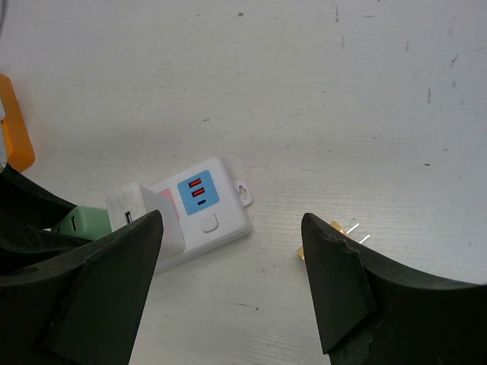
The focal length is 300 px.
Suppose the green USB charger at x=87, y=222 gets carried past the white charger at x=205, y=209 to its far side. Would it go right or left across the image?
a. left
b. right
b. right
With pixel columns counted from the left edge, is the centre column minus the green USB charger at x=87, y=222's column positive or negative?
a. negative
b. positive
b. positive
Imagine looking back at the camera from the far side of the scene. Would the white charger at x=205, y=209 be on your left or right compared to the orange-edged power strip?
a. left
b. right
a. left
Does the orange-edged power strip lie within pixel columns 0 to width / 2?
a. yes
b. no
a. yes
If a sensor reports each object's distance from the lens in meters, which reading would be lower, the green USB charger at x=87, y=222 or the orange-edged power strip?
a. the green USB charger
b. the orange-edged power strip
a. the green USB charger
